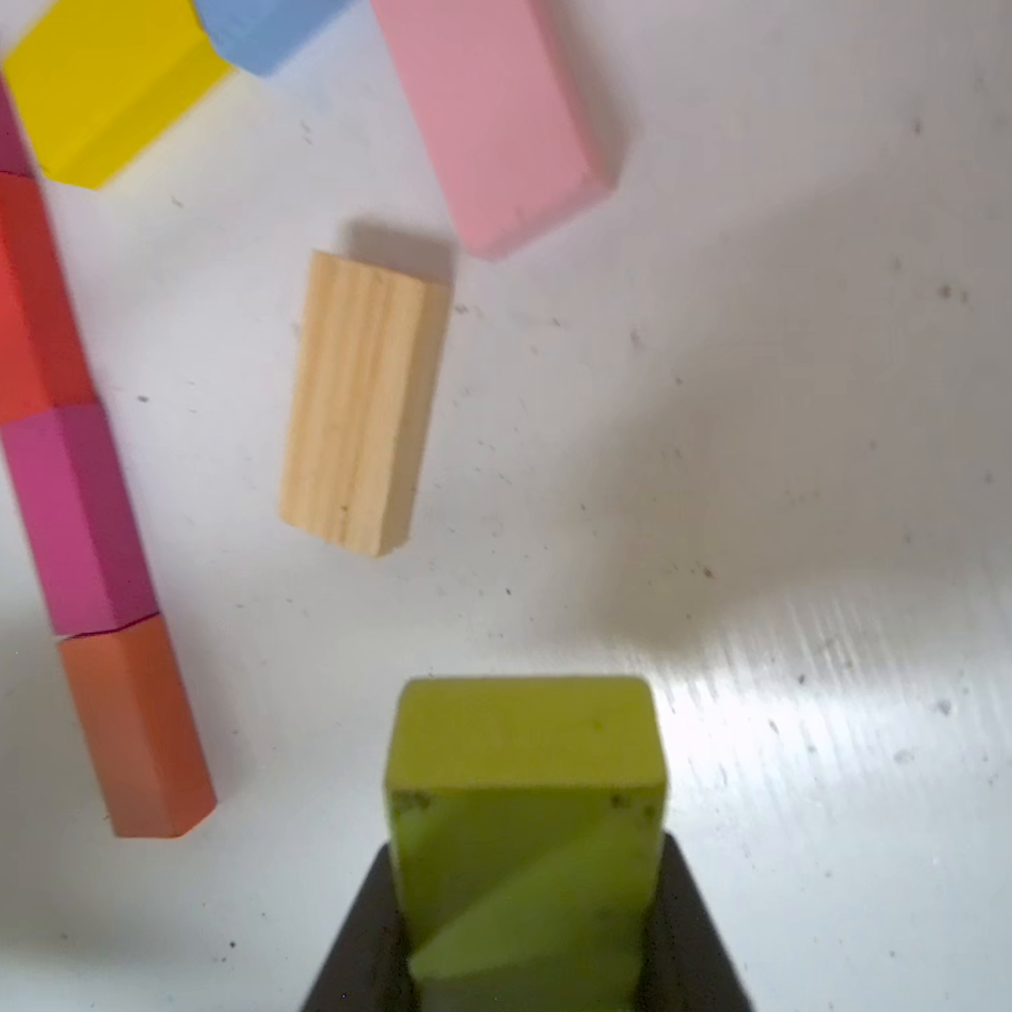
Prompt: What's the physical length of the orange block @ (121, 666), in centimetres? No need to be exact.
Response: roughly 6 centimetres

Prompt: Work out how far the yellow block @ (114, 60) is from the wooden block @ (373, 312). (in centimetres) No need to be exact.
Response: roughly 9 centimetres

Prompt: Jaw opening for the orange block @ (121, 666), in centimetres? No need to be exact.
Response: roughly 3 centimetres

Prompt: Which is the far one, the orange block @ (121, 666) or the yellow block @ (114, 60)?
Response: the orange block

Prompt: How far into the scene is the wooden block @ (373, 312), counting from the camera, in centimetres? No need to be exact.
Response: roughly 14 centimetres

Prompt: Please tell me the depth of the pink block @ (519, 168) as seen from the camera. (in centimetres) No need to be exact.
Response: roughly 13 centimetres

